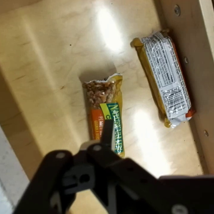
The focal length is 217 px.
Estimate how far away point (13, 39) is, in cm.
25.8
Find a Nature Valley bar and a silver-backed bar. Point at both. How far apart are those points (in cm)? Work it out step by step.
Nature Valley bar: pixel (103, 100), depth ~ 26.3 cm
Silver-backed bar: pixel (166, 72), depth ~ 26.9 cm
Gap in the image plane ~ 8.5 cm
Depth gap = 26.9 - 26.3 = 0.6 cm
Distance = sqrt(gap in the image plane**2 + depth gap**2) = sqrt(8.5**2 + 0.6**2) = 8.5 cm
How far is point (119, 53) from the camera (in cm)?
28.2
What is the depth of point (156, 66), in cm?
26.6
